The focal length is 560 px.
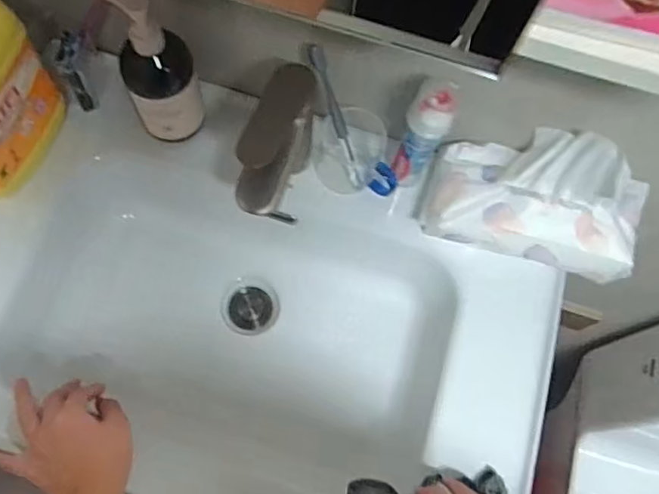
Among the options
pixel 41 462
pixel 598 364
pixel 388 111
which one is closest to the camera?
pixel 41 462

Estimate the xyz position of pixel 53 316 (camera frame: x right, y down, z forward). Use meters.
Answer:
(-0.332, 0.084, 0.665)

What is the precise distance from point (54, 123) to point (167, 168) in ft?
0.469

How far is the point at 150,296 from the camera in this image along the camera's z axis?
2.390 feet

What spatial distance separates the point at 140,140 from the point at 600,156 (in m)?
0.523

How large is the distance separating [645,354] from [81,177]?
0.877 meters

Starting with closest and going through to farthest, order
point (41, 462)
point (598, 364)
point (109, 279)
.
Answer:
point (41, 462)
point (109, 279)
point (598, 364)

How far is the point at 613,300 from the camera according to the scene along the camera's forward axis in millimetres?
1041

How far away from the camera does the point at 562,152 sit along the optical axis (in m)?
0.577

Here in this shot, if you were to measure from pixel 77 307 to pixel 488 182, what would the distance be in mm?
505

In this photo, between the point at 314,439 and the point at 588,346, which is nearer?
the point at 314,439

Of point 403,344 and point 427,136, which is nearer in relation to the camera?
point 427,136

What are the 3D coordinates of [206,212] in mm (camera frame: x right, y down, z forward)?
(-166, -46, 755)

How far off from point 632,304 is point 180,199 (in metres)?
0.794

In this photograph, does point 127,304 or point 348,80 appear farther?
point 127,304

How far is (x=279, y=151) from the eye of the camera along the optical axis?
53.2cm

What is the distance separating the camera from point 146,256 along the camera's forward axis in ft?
2.391

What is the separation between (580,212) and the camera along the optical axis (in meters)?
0.586

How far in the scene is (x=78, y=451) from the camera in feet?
1.688

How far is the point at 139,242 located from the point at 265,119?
0.977 ft

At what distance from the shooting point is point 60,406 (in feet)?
1.770

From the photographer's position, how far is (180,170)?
73.5 cm

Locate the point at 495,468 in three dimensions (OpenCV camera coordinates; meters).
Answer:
(0.168, 0.225, 0.581)
